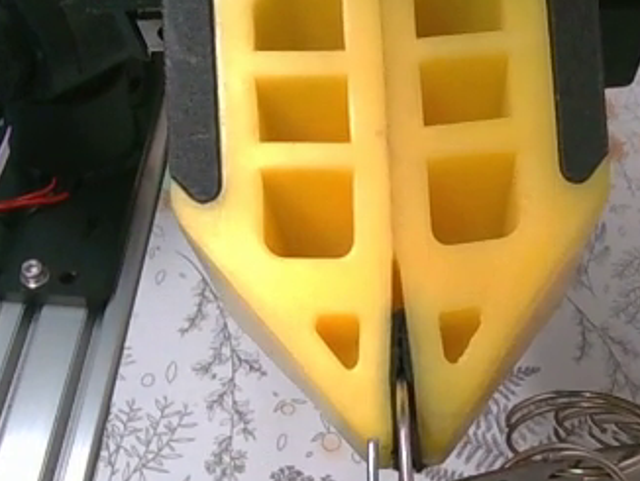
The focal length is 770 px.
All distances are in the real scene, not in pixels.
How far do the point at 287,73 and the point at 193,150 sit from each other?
0.014m

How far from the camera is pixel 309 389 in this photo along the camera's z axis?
9.2 centimetres

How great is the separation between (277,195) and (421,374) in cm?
2.7

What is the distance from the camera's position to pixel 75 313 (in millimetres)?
391

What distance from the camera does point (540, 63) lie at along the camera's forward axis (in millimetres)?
88

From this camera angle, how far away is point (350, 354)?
91mm

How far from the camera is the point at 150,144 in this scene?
458 millimetres

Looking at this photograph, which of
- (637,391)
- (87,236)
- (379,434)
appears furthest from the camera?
(87,236)

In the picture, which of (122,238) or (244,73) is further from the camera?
(122,238)

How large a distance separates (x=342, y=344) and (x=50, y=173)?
1.170ft

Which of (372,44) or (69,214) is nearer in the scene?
(372,44)

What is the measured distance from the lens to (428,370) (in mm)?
86

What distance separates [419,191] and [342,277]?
13 millimetres

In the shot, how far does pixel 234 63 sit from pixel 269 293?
0.027 metres

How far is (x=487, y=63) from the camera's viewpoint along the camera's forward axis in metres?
0.089

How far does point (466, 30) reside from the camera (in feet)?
0.319

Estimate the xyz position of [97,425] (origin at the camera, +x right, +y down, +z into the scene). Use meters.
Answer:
(-0.099, 0.083, 0.355)

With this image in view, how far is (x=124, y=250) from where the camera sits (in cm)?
41.2

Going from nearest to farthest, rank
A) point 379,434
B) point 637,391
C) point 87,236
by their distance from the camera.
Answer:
point 379,434
point 637,391
point 87,236

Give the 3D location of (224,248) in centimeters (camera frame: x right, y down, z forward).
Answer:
(-1.1, 0.1, 8.8)

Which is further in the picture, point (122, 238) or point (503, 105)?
point (122, 238)

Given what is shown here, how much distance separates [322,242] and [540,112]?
3.1 cm

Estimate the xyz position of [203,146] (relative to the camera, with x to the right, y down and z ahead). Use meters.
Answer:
(-0.013, -0.011, 0.090)
